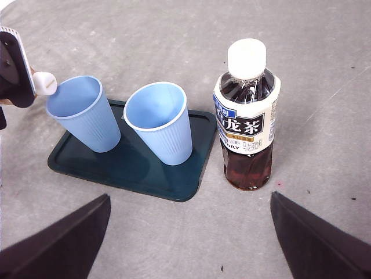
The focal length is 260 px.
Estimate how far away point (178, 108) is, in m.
0.369
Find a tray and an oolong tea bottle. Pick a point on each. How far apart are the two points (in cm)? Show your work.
Tray: pixel (124, 171), depth ≈ 41.0 cm
Oolong tea bottle: pixel (248, 116), depth ≈ 23.1 cm
Gap across the image ≈ 16.9 cm
Depth gap = 41.0 - 23.1 = 17.9 cm
Straight-line distance = √(gap across the image² + depth gap²) = √(16.9² + 17.9²) = 24.6 cm
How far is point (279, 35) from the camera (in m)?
0.530
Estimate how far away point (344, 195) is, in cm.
33.4
